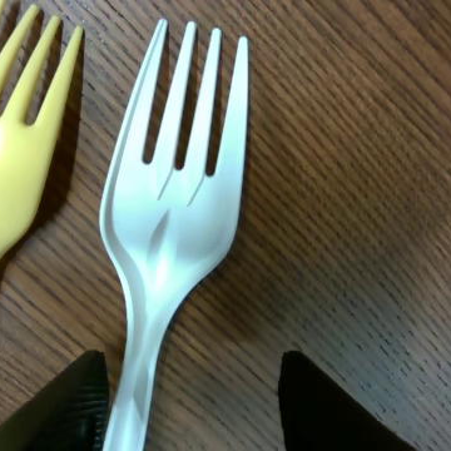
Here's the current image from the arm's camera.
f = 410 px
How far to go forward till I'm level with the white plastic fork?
15 mm.
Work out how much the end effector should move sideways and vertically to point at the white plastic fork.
5 mm to the left; 35 mm up.
